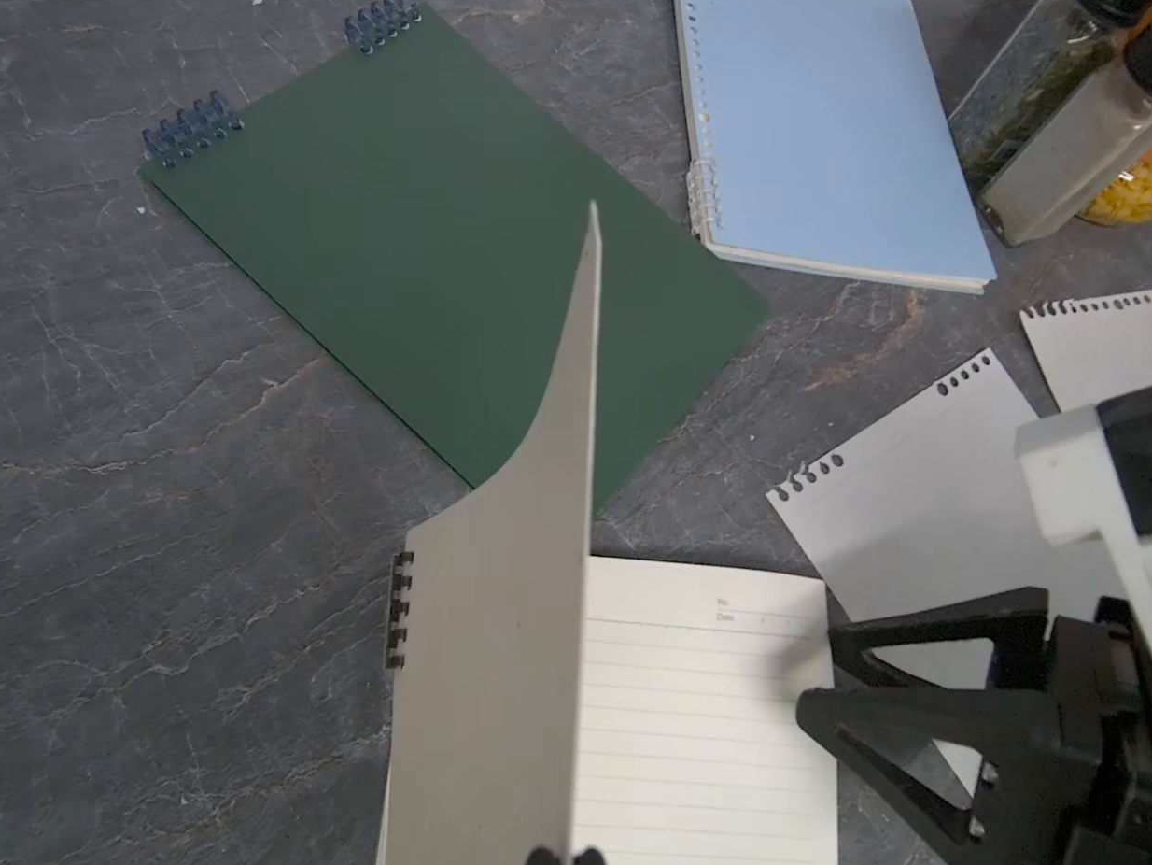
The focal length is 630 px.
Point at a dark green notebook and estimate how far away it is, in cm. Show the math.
Pixel: (396, 191)
Edge pixels: (286, 86), (663, 434)
Size in pixels = √((663 - 286)² + (434 - 86)²) = 513 px
Physical size ≈ 26.2 cm
Distance from the camera = focal length × physical size / size in pixels = 630 × 26.2 / 513 = 32.2 cm
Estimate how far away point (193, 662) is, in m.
0.237
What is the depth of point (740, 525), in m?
0.300
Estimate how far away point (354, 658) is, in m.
0.248
